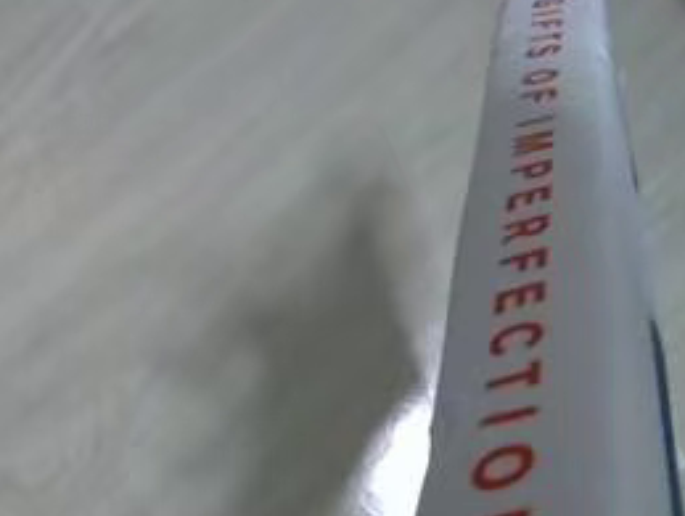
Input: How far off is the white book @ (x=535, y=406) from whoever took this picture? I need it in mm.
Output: About 81 millimetres.
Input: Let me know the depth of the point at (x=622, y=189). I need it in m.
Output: About 0.117 metres.
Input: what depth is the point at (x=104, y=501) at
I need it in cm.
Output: About 64.7 centimetres.
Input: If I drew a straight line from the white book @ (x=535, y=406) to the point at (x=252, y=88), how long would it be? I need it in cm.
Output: About 63.2 centimetres.
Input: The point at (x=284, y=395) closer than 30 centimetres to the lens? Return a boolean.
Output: False
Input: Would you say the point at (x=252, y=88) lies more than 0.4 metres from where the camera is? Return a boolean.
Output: True
